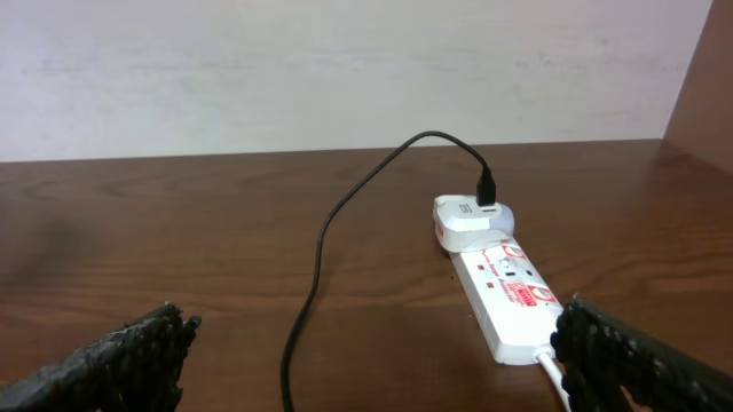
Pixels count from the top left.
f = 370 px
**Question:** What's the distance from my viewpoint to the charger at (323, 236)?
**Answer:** Approx. 16.2 inches

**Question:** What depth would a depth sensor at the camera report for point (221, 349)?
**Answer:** Approx. 11.5 inches

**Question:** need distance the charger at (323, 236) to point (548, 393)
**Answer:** Approx. 9.9 inches

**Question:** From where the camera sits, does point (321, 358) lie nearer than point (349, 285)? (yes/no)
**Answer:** Yes

